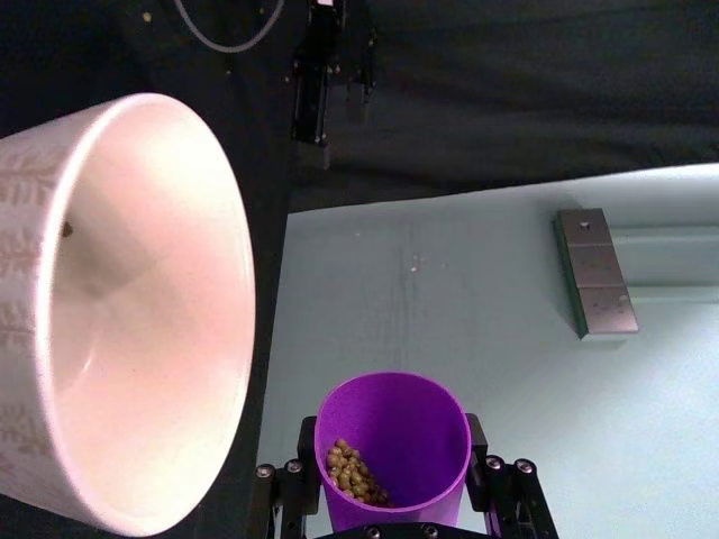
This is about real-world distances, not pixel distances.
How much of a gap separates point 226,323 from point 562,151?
853 mm

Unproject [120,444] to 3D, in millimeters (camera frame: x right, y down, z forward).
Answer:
(-89, 65, 163)

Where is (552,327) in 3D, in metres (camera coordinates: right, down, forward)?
(0.352, 0.104, 0.802)

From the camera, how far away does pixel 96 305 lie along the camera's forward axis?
0.196m

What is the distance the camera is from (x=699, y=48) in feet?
2.363

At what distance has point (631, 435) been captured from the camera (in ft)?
2.319

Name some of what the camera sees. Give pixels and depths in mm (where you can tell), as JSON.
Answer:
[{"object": "beans", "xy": [354, 473]}, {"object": "cup", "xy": [393, 444], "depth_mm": 169}]

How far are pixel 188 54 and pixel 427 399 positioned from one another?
0.970 ft

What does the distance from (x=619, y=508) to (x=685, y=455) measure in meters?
0.141

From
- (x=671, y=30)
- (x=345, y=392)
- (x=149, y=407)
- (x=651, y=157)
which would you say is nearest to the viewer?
(x=345, y=392)

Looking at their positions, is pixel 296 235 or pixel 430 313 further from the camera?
pixel 296 235

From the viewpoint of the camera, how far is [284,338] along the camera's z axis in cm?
83.2

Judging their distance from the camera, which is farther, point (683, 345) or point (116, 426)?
point (683, 345)

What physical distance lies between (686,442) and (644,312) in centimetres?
22.3

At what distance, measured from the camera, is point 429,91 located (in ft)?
2.691

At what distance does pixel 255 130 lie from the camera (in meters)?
0.468

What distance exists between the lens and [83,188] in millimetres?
172

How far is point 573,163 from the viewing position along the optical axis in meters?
0.877
